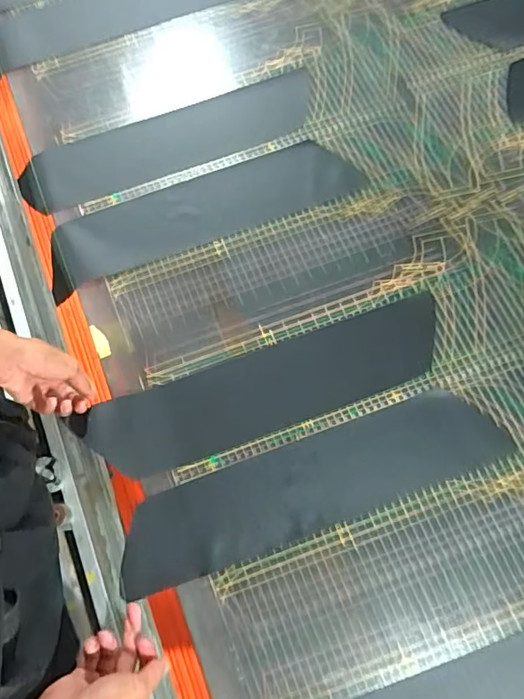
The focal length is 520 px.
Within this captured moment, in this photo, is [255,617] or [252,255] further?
[252,255]

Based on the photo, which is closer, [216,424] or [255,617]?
[255,617]

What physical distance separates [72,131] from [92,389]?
1.326ft

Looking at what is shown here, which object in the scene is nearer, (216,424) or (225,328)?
(225,328)

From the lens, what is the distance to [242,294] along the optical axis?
0.70 meters

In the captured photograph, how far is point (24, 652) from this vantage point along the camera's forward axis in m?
0.41

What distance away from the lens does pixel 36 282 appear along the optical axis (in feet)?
2.14

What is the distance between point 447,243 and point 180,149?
0.39 metres

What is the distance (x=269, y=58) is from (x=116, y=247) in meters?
0.40

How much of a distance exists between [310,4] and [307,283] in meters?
0.49

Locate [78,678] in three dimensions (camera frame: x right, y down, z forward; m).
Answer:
(-0.176, 0.309, 0.458)

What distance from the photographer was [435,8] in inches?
35.70

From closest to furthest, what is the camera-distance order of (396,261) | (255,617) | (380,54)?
(255,617), (396,261), (380,54)

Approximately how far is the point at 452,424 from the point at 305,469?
19.1cm

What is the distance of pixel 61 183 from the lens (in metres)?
0.70

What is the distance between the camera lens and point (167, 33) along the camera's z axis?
2.659ft

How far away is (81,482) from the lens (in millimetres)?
587

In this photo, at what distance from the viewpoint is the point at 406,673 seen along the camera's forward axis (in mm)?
580

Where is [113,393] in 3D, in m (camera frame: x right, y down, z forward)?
(-0.193, 0.055, 0.627)

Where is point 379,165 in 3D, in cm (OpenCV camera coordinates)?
(15.4, -26.2, 78.2)

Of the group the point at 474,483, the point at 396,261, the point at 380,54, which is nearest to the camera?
the point at 474,483

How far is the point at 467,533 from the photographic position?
64.3cm

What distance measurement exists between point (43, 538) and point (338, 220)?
55.1cm
